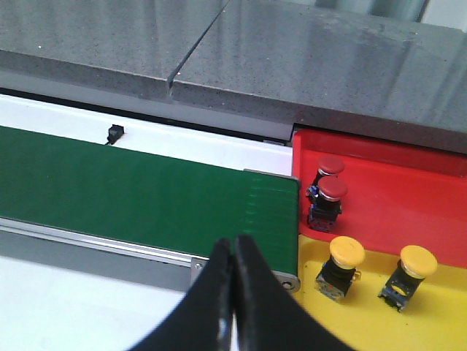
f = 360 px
<question>please estimate depth for the red tray at column 406, row 197
I need it in inches. No need to be exact. Answer in JSON.</question>
<answer>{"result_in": 23}</answer>
<question>Across, is the red button at column 331, row 186 bigger than 4 inches? Answer in JSON.</question>
<answer>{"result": false}</answer>
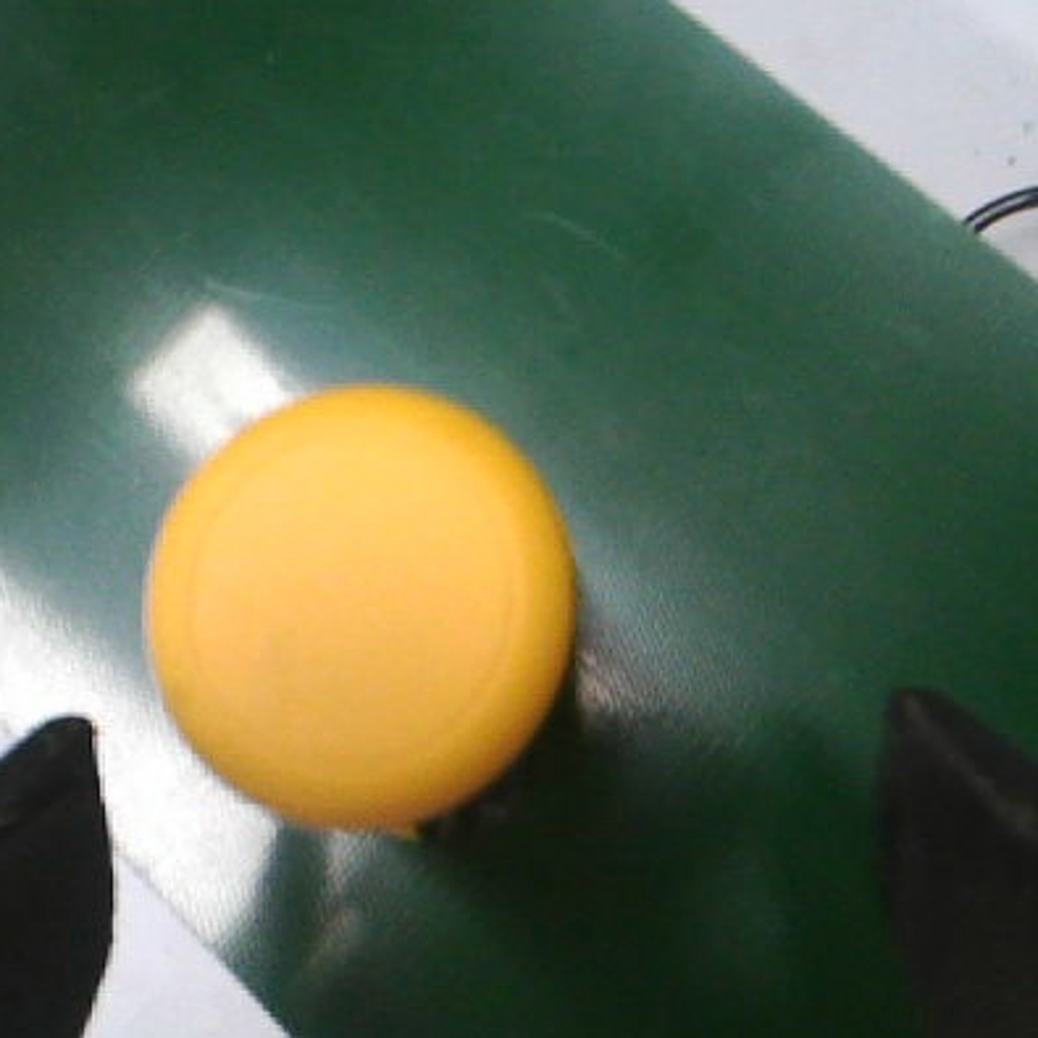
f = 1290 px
<question>please estimate depth for the yellow button
I need it in inches. No need to be exact. Answer in JSON.</question>
<answer>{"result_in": 5}</answer>
<question>Across, is the yellow button bigger than 0.96 inches? Answer in JSON.</question>
<answer>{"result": true}</answer>
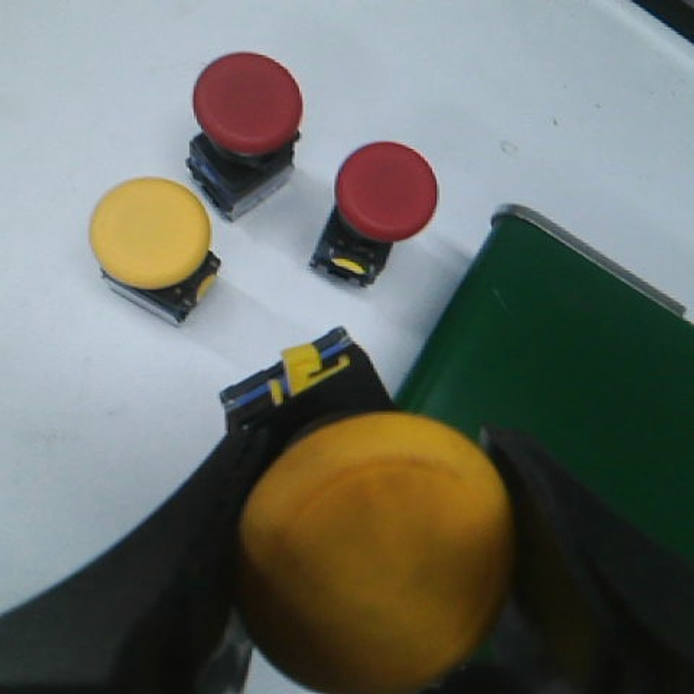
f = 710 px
<question>please estimate depth for the red button at column 246, row 94
I need it in inches. No need to be exact. Answer in JSON.</question>
<answer>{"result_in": 10}</answer>
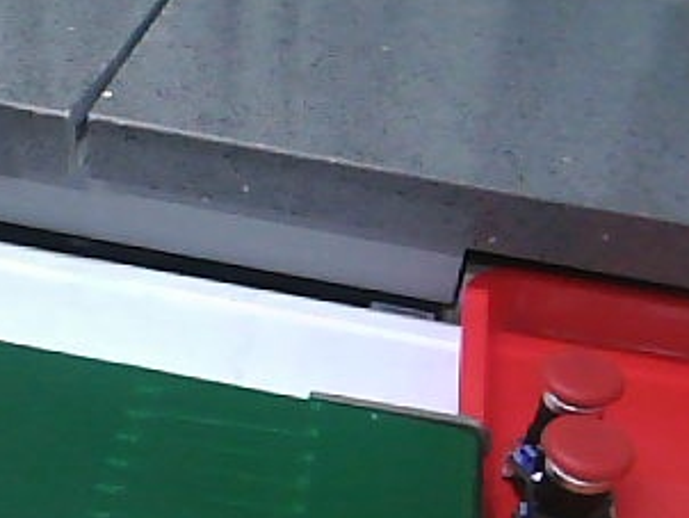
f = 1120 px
<question>please estimate depth for the red button at column 580, row 377
I need it in inches. No need to be exact. Answer in JSON.</question>
<answer>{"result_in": 20}</answer>
